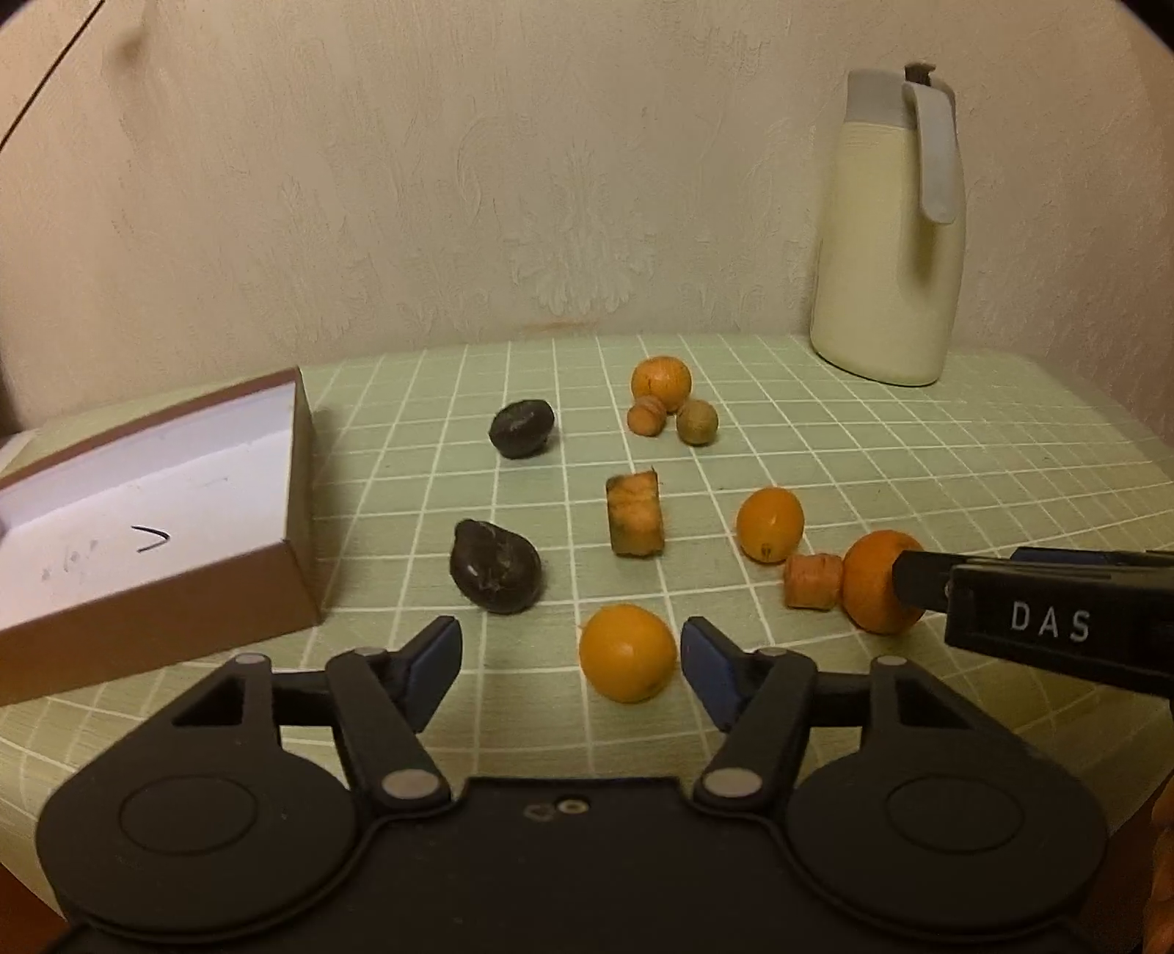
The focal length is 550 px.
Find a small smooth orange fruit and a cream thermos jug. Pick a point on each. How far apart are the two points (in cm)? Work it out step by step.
Small smooth orange fruit: pixel (625, 643), depth ~ 16.9 cm
Cream thermos jug: pixel (894, 216), depth ~ 31.5 cm
Offset across the image ~ 33.7 cm
Depth offset = 31.5 - 16.9 = 14.6 cm
Straight-line distance = sqrt(offset across the image**2 + depth offset**2) = sqrt(33.7**2 + 14.6**2) = 36.7 cm
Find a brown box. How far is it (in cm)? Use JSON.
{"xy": [152, 544], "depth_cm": 25.0}
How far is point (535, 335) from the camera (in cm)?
49.4
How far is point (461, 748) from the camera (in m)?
0.17
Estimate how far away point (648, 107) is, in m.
0.38
